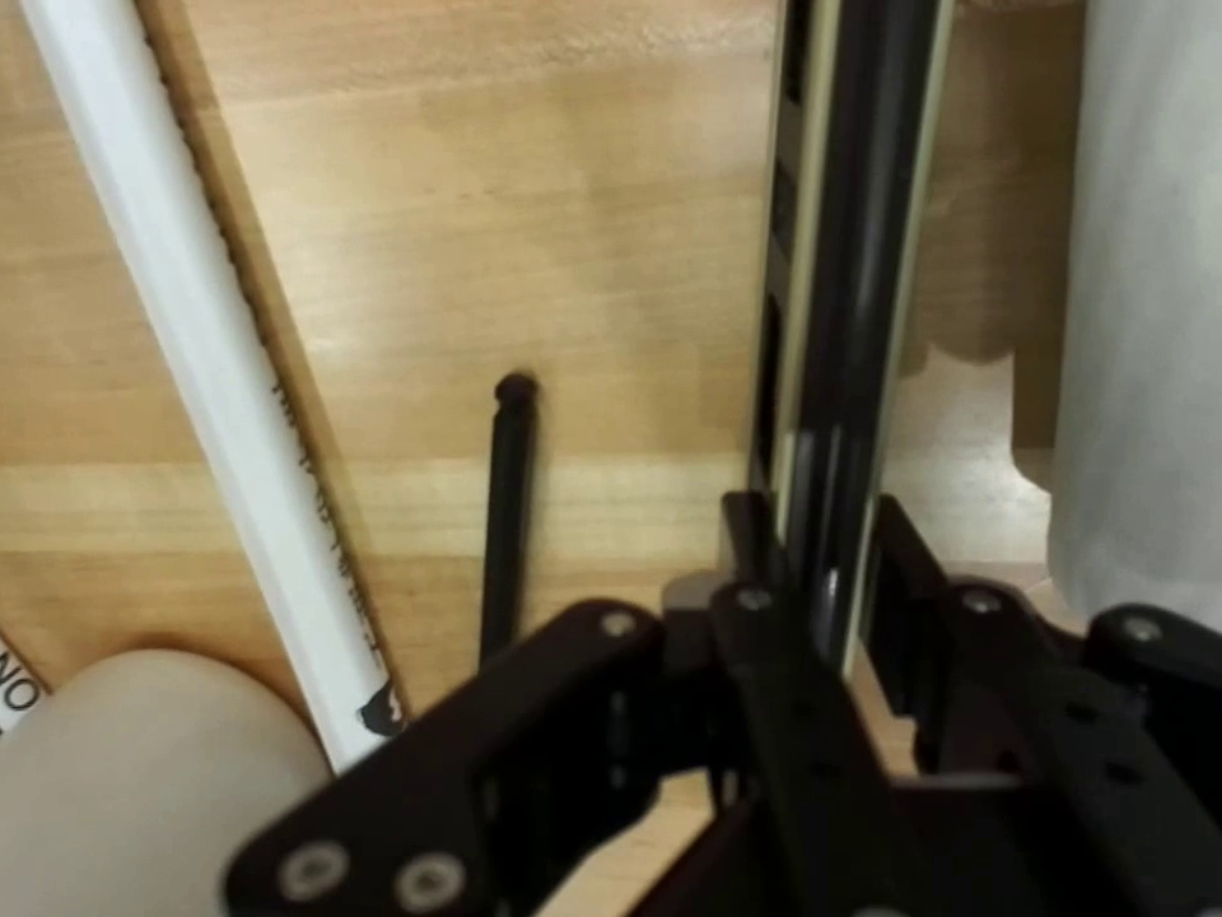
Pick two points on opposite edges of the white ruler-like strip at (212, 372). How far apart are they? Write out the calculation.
Physical size ≈ 2.1 cm
Edge pixels: (175, 387), (265, 351)
Size in the image = √((265 - 175)² + (387 - 351)²) = 97 px
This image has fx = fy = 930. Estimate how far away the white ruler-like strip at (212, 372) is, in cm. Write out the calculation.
Depth = focal length × physical size / size in the image = 930 × 2.1 / 97 = 20.1 cm
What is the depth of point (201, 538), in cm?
24.8
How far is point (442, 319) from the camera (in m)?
0.201
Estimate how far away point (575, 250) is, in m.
0.188
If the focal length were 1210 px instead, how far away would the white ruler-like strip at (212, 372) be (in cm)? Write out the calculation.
Depth = focal length × physical size / size in the image = 1210 × 2.1 / 97 = 26.2 cm
